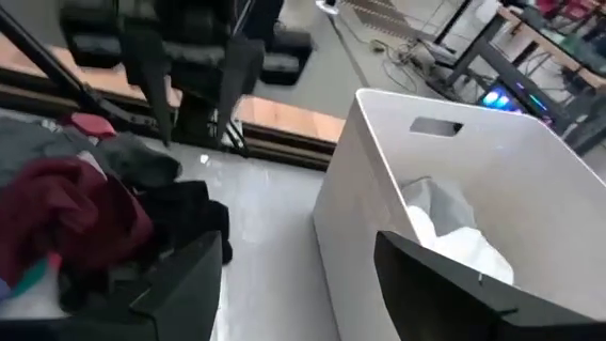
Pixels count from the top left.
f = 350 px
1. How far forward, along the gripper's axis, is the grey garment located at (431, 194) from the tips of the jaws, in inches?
About 13.0 inches.
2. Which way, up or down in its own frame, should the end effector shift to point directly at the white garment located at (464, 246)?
Down.
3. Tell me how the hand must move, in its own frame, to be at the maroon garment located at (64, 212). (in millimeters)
187 millimeters to the left; 68 millimeters down; 181 millimeters forward.
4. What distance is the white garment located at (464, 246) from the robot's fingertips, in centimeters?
About 38.6 centimeters.
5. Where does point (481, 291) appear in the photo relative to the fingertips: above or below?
Below.
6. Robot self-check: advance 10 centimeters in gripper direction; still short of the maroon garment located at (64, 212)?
Yes.
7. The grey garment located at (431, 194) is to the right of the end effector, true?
Yes.
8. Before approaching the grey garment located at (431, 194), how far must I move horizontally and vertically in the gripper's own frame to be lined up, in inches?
8.3 inches to the right; 4.3 inches down.
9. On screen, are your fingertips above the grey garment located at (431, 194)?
No.
